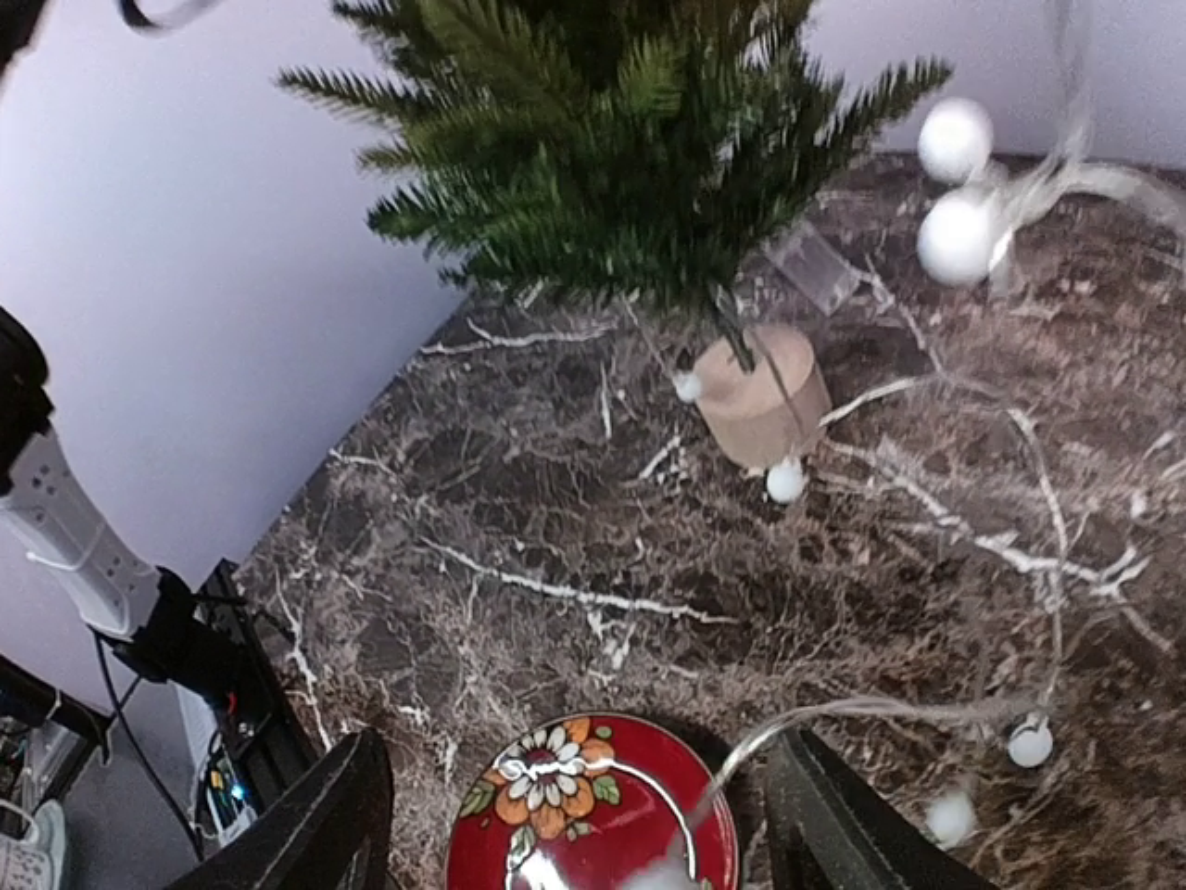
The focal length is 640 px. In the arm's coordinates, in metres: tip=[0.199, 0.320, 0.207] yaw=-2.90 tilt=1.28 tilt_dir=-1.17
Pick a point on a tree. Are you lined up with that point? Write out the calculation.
Tree: at (616, 177)
Where the gripper would land if lowered vertically: (806, 866)
Error right in the picture ≈ 0.025 m, ignoring height (the point only appears left of the landing spot because of the viewpoint)
Error up in the picture ≈ 0.171 m
Picture right, in the arm's axes = (cos(yaw), sin(yaw)) = (cos(-2.90), sin(-2.90)) = (-0.971, -0.239)
Picture up, in the arm's axes = (-sin(yaw), cos(yaw)) = (0.239, -0.971)
Move = error right × picture right + error up × picture up = 0.025 × (-0.971, -0.239) + 0.171 × (0.239, -0.971) = (0.017, -0.172) m
Goal = tip + move = (0.199, 0.320) + (0.017, -0.172) = (0.216, 0.148) m
Distance to move = √(0.017² + (-0.172)²) = 0.173 m
Lined up (within 0.02 m)? 0.173 ≥ 0.02, so no
